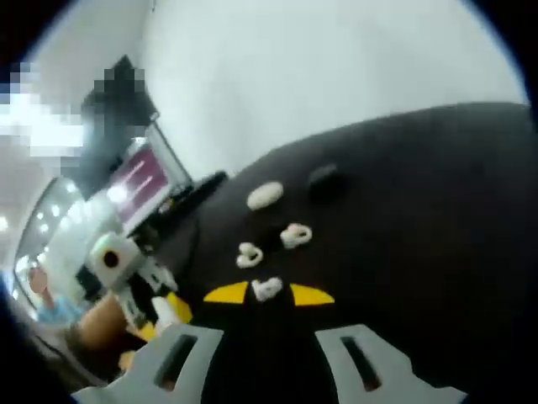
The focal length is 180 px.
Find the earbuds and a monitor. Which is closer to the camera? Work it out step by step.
Earbuds: pixel (249, 252), depth ≈ 17.9 cm
Monitor: pixel (138, 180), depth ≈ 59.2 cm
Depths: 17.9 < 59.2
Closer: earbuds
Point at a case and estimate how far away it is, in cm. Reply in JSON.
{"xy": [165, 311], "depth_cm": 9.8}
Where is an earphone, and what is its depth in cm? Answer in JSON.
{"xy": [266, 288], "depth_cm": 12.2}
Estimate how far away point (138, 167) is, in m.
0.579
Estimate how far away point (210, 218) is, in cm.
40.8
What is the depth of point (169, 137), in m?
1.651
